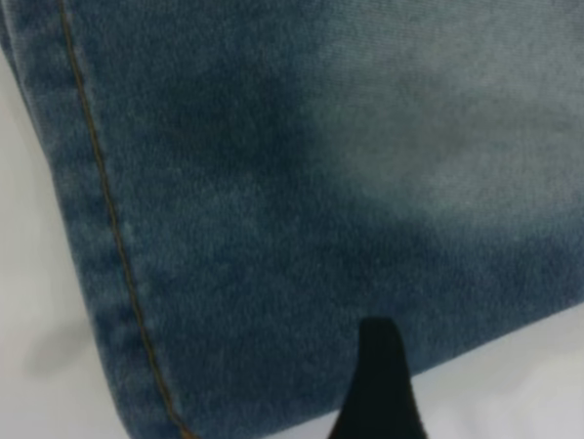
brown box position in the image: brown box not found
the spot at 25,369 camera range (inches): 7.3
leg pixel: 278,198
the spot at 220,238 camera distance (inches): 6.8
